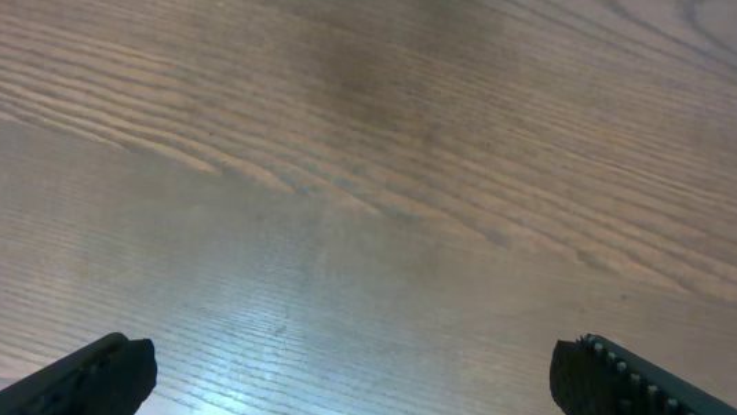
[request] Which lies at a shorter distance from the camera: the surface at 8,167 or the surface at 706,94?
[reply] The surface at 8,167.
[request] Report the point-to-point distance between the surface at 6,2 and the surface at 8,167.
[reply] 13.3 cm.
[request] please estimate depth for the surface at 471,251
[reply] 37.0 cm.
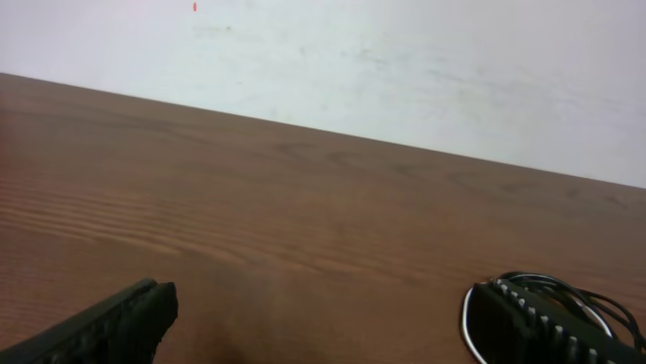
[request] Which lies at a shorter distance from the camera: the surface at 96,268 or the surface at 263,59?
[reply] The surface at 96,268.
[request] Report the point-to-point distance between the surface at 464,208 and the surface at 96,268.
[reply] 45.2 cm.
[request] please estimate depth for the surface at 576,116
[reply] 61.2 cm.
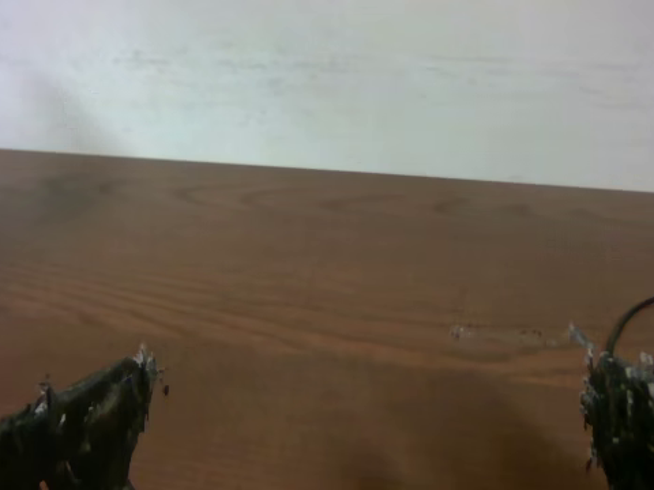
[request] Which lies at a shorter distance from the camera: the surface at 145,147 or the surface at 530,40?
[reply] The surface at 530,40.
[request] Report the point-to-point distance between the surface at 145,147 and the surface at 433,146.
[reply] 43.1 cm.
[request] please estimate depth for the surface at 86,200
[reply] 57.5 cm.
